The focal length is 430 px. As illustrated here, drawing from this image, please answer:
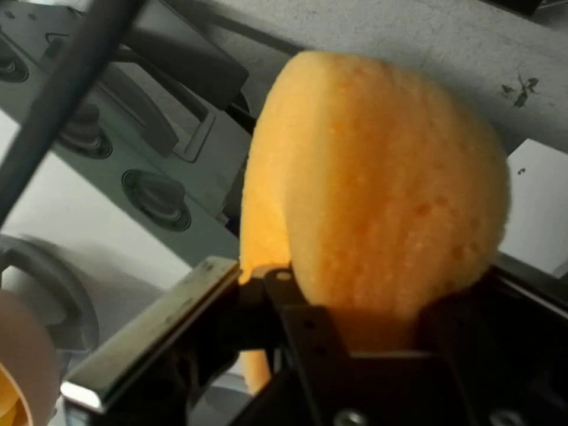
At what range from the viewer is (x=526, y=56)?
1.038m

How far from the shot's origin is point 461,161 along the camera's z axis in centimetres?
10.4

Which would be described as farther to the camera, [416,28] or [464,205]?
[416,28]

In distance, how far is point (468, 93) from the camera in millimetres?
1079

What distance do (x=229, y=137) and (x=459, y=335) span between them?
1.539 ft

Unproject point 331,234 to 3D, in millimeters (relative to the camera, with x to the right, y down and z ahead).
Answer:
(11, 5, 99)

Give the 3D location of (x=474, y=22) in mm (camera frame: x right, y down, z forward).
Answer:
(431, -432, 1025)

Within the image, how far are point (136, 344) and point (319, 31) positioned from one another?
3.567ft

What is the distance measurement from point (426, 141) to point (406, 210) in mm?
17

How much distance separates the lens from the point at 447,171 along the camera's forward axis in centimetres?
10.2

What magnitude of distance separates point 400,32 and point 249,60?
1.204 feet

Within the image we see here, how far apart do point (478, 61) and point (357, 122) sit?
3.591ft

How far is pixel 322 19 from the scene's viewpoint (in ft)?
3.465

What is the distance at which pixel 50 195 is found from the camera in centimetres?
26.0

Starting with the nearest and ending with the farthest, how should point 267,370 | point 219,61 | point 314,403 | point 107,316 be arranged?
point 314,403 < point 267,370 < point 107,316 < point 219,61

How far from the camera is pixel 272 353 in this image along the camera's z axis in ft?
0.404

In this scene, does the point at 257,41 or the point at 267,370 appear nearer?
the point at 267,370

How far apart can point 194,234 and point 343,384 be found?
0.776 ft

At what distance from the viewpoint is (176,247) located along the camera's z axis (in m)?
0.274

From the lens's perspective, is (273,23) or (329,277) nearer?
(329,277)

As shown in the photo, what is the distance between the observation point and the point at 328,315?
10.2cm

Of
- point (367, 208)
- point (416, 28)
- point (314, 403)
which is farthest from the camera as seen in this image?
point (416, 28)

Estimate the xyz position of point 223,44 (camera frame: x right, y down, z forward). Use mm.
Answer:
(-154, -431, 1098)
